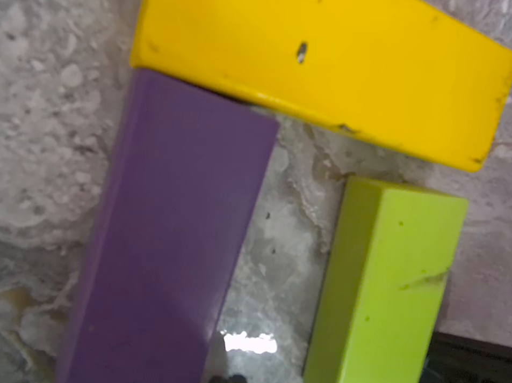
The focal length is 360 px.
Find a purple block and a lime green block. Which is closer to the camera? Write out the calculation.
Purple block: at (194, 142), depth ≈ 6.7 cm
Lime green block: at (398, 227), depth ≈ 8.9 cm
Compare the depths: 6.7 < 8.9
Answer: purple block
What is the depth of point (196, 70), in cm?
6.4
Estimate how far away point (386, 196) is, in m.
0.086
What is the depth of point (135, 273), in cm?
6.9
